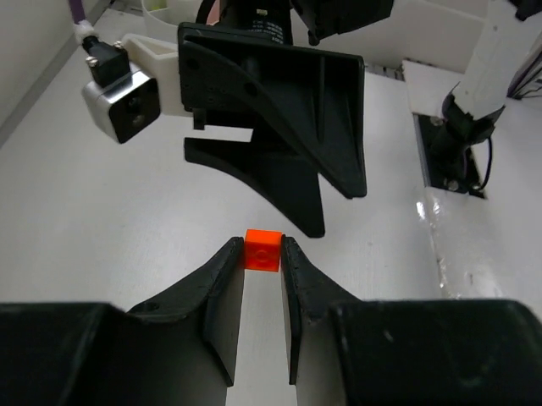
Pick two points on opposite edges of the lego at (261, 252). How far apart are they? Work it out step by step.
Real span ≈ 1.8 cm
Edge pixels: (260, 270), (264, 230)
Apparent span = sqrt((264 - 260)^2 + (270 - 230)^2) = 40 px
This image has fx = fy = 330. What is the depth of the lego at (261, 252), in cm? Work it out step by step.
Distance from the camera = focal length * real span / apparent span = 330 * 1.8 / 40 = 14.8 cm
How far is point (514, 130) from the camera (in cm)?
76.8
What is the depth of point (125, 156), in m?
0.526
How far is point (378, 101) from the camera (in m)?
0.727
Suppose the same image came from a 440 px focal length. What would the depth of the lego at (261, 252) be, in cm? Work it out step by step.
Distance from the camera = focal length * real span / apparent span = 440 * 1.8 / 40 = 19.8 cm
